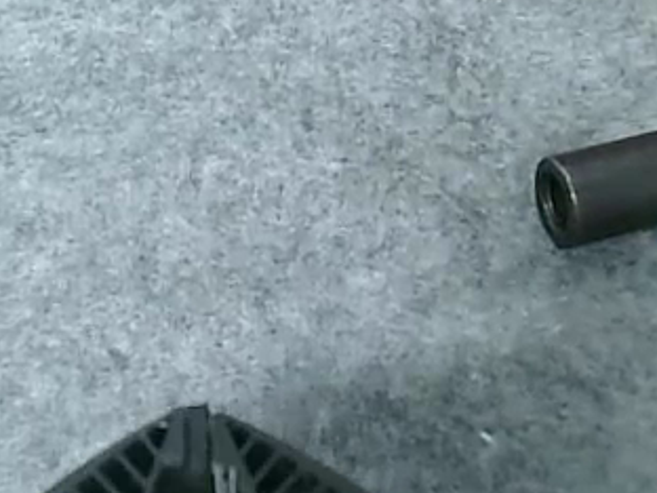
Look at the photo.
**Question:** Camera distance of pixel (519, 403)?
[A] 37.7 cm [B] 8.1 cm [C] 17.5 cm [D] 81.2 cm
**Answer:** C

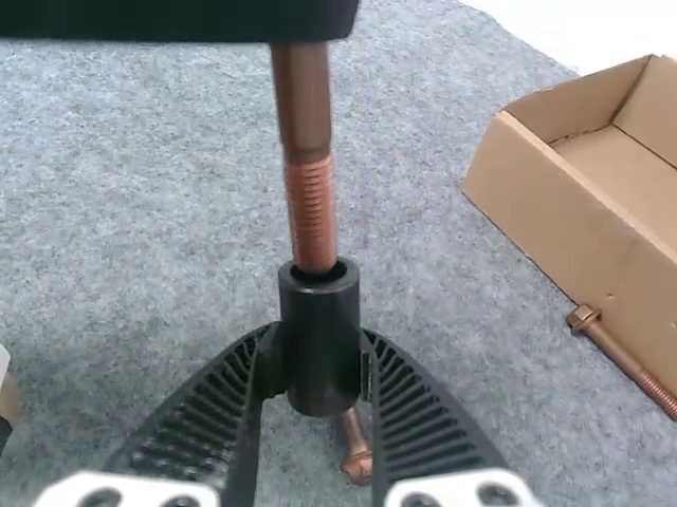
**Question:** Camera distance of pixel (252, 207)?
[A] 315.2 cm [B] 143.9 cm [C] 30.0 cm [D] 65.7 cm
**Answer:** C

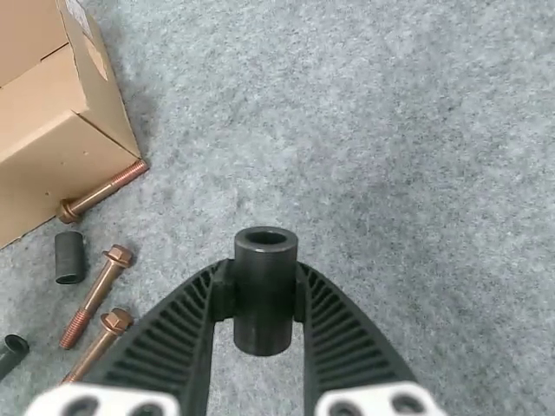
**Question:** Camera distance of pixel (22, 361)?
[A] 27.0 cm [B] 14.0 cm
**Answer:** A

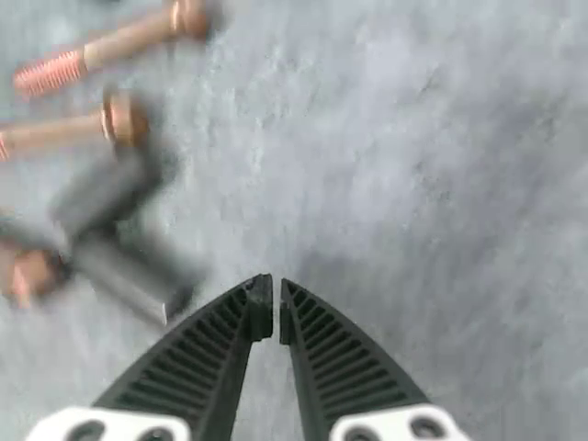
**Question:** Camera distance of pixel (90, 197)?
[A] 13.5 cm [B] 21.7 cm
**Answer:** A

